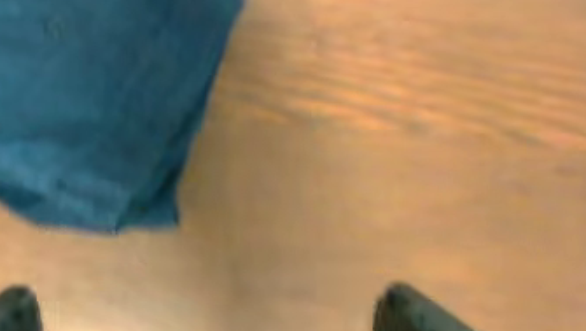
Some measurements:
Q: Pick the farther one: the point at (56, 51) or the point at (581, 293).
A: The point at (581, 293).
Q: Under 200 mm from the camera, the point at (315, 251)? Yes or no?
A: No.
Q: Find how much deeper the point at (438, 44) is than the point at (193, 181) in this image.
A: Around 75 mm.
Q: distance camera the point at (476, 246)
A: Around 447 mm.
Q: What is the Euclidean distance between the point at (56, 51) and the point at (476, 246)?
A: Around 334 mm.
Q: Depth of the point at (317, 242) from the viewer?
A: Around 421 mm.
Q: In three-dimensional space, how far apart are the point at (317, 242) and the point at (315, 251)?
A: Around 6 mm.
